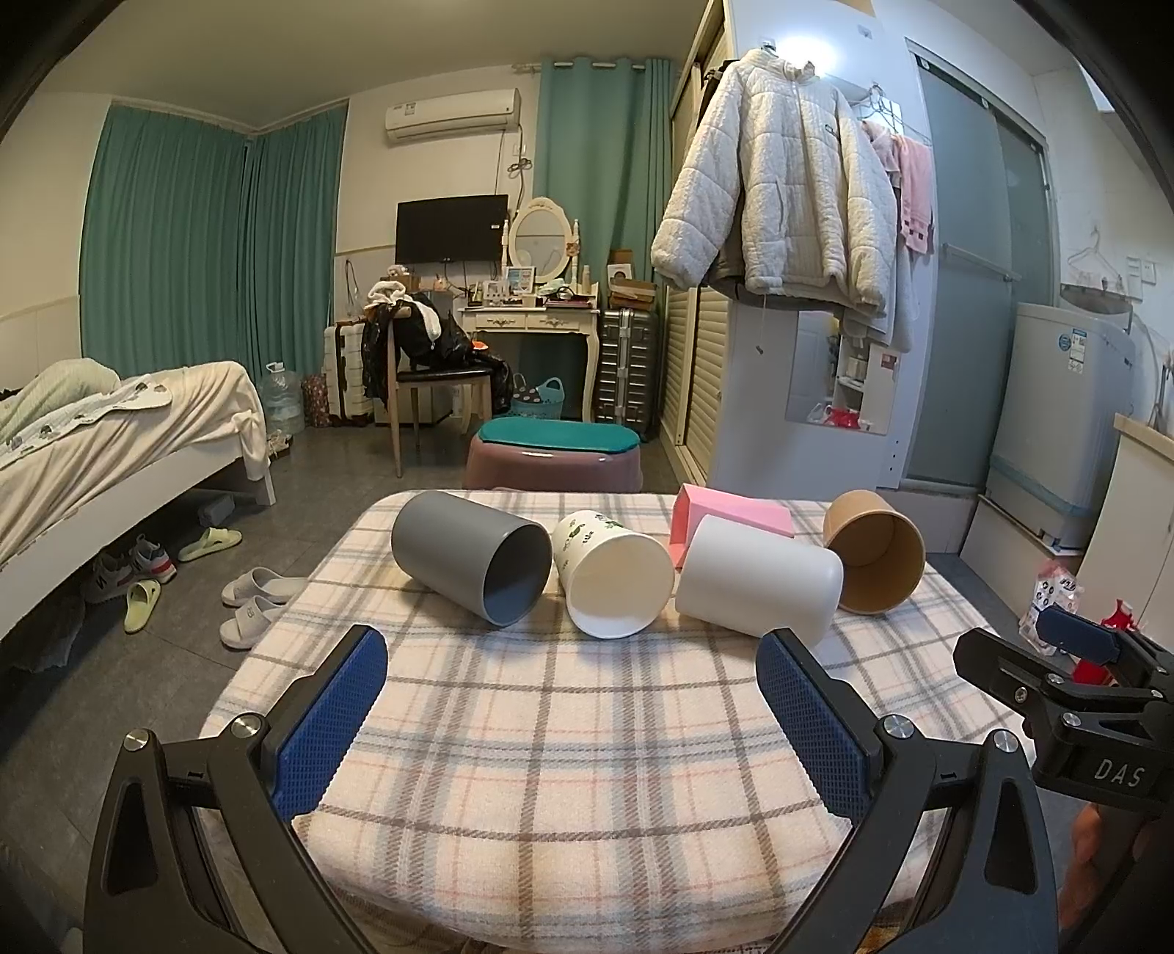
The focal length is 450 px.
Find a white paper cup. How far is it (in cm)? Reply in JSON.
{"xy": [613, 573], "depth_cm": 27.2}
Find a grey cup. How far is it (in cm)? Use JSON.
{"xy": [470, 556], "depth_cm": 26.7}
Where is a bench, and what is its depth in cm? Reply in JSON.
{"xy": [558, 771], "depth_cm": 19.0}
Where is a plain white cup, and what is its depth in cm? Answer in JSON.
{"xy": [760, 585], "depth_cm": 25.3}
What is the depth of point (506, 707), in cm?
22.7
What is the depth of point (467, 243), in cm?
241.1
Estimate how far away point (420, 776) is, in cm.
17.9
